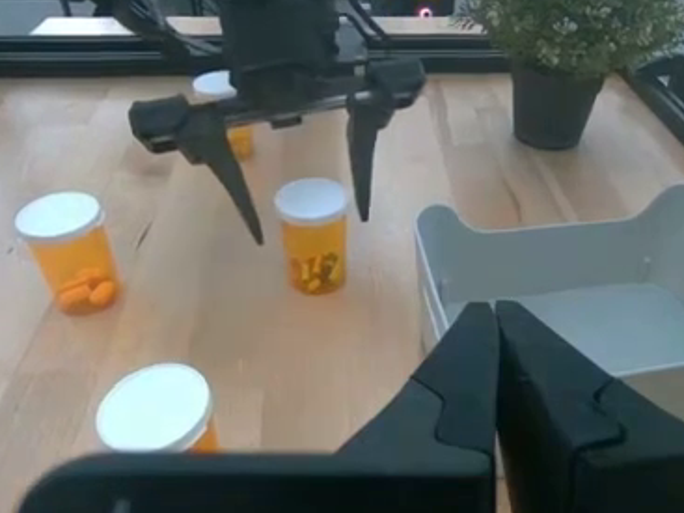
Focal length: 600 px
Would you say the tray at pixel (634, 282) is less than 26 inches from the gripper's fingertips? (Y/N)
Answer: Y.
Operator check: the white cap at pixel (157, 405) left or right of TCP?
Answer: left
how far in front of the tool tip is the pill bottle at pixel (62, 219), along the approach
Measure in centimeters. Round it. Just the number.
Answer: 24
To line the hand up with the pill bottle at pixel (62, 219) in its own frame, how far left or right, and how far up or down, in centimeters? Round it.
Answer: left 22 and down 5
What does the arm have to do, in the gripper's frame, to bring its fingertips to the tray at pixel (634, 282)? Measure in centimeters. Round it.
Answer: right 14, down 12 and forward 29
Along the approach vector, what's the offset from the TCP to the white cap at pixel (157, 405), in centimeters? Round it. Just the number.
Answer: 12
